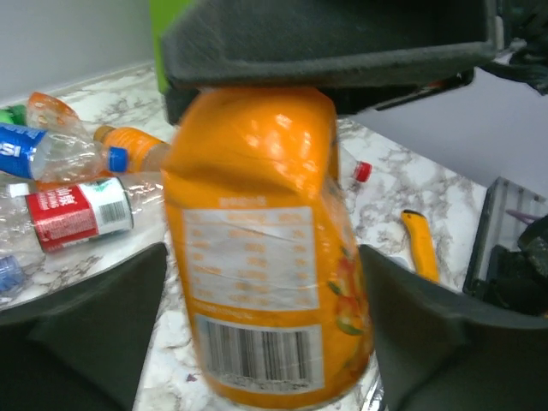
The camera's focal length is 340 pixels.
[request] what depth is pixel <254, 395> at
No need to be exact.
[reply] Approximately 10 centimetres
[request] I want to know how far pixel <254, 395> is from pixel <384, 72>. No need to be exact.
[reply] Approximately 10 centimetres
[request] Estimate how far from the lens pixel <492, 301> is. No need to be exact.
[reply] Approximately 43 centimetres
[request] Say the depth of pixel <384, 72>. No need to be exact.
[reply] Approximately 9 centimetres
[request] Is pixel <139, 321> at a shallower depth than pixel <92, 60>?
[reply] Yep
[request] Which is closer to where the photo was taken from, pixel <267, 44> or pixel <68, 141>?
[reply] Pixel <267, 44>
